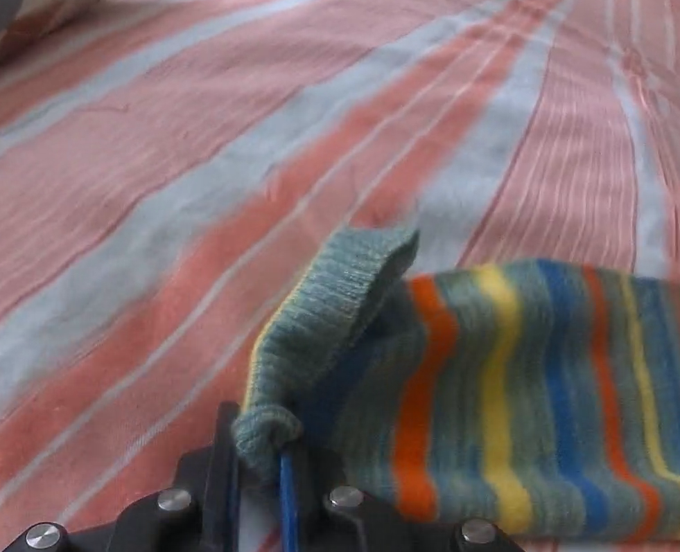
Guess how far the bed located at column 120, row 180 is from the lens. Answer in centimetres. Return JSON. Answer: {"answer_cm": 14.6}
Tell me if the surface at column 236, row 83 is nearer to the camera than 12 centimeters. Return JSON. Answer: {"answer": false}
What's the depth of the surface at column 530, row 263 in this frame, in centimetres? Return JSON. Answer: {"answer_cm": 16.0}
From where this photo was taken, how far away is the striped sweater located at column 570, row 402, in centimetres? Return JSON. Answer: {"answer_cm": 12.3}
